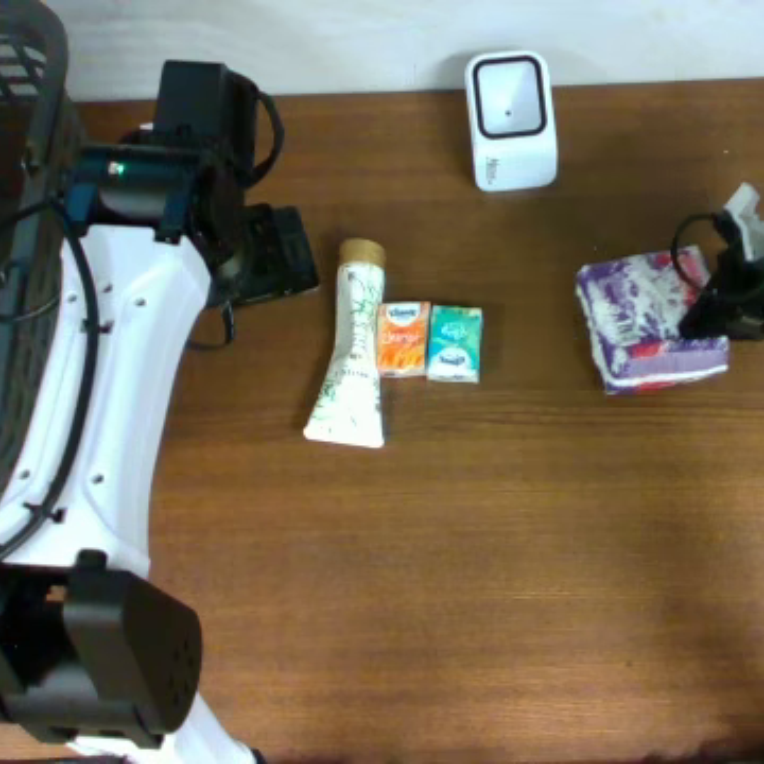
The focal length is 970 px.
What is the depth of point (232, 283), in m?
0.657
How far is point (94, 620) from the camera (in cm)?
41.9
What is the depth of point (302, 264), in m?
0.725
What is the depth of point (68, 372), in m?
0.467
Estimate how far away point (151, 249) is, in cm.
49.4
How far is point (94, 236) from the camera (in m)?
0.498
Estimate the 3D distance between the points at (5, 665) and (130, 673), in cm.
5.9
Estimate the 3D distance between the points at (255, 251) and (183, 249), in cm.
20.0
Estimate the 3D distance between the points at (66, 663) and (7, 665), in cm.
2.9
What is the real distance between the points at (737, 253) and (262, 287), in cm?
41.6
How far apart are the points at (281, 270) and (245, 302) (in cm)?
3.5
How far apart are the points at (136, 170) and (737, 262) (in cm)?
52.6
